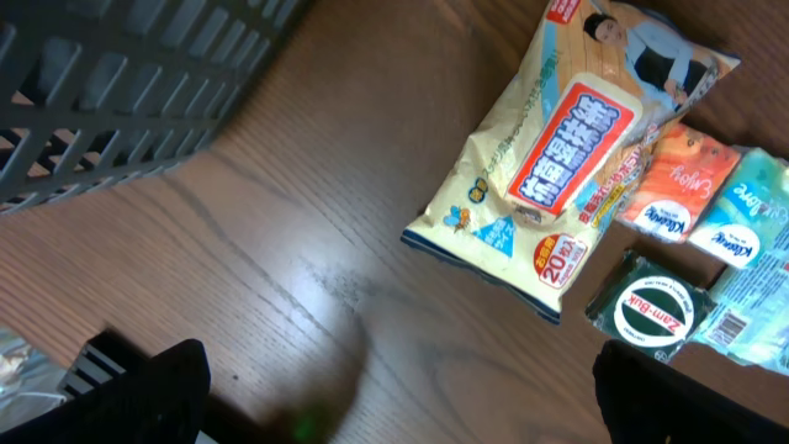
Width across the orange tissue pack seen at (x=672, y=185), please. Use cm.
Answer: I'd estimate 4.8 cm.
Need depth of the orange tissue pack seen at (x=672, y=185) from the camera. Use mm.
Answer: The camera is 268 mm from the orange tissue pack seen at (x=672, y=185).
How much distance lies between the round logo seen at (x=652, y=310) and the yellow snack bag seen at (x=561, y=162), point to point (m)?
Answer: Looks like 0.131 m.
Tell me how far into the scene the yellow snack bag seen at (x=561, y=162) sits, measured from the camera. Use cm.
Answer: Depth: 26.6 cm.
